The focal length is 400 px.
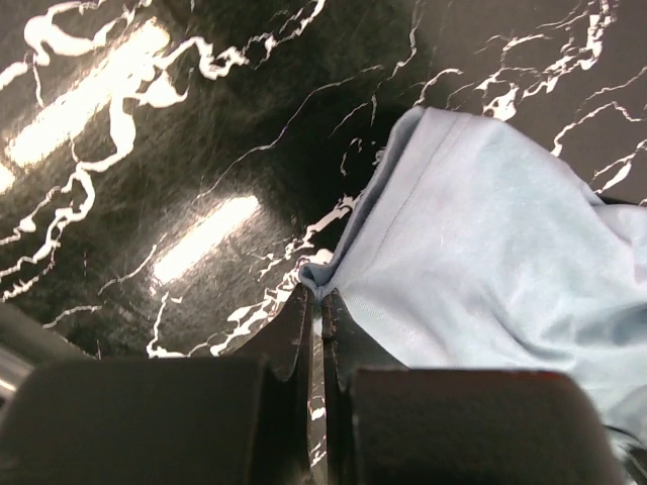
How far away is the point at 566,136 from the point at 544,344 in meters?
0.172

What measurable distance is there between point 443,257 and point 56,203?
9.23 inches

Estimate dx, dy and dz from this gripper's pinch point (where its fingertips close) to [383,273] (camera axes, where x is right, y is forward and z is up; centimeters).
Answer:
(4.1, 11.3, 0.1)

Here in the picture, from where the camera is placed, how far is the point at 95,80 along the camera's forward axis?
187 millimetres

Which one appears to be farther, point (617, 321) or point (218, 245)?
point (617, 321)

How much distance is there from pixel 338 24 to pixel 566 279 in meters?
0.259

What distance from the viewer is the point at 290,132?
222 millimetres

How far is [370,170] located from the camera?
24.4cm

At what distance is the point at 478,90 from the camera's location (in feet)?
0.800

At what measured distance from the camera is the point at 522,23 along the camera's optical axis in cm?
23.5

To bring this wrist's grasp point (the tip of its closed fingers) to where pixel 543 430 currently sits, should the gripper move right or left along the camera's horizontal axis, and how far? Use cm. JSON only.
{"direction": "right", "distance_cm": 1.9}

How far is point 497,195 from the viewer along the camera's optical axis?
0.850 feet

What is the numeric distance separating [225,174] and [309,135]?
0.052m

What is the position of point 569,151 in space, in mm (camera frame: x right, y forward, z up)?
(176, 281, 69)

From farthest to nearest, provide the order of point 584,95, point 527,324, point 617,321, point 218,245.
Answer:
point 617,321 > point 527,324 > point 584,95 > point 218,245

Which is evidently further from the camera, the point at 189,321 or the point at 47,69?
the point at 189,321

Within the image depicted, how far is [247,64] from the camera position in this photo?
20.2 centimetres

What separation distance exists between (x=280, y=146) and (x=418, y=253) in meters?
0.115

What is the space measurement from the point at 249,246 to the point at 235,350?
6.26 inches

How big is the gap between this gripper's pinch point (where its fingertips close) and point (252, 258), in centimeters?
10.6

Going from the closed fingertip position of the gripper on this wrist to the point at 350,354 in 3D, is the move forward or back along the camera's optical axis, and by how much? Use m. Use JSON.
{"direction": "back", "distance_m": 0.063}

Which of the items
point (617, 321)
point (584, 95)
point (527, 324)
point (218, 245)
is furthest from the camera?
point (617, 321)

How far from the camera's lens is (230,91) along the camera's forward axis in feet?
0.672

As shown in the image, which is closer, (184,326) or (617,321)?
(184,326)

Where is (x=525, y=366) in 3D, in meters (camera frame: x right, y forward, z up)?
(0.172, 0.336, -0.103)

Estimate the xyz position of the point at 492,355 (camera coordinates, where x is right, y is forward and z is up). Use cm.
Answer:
(14.0, 32.6, -9.1)

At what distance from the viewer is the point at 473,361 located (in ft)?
1.065
